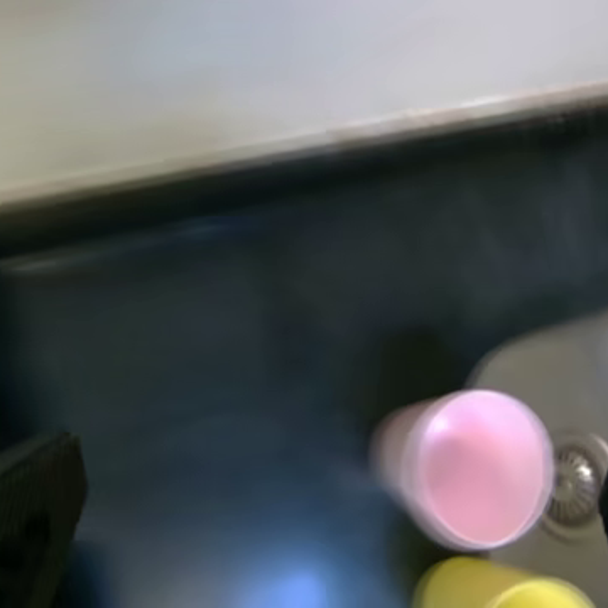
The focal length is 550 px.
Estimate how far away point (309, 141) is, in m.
0.320
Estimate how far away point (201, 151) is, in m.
0.291
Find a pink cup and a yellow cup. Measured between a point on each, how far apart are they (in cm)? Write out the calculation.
Pink cup: at (463, 446), depth ~ 29.2 cm
Yellow cup: at (466, 583), depth ~ 30.4 cm
Gap across the image ~ 8.0 cm
Depth gap = 30.4 - 29.2 = 1.2 cm
Distance = sqrt(gap across the image**2 + depth gap**2) = sqrt(8.0**2 + 1.2**2) = 8.1 cm
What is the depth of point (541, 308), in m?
0.415
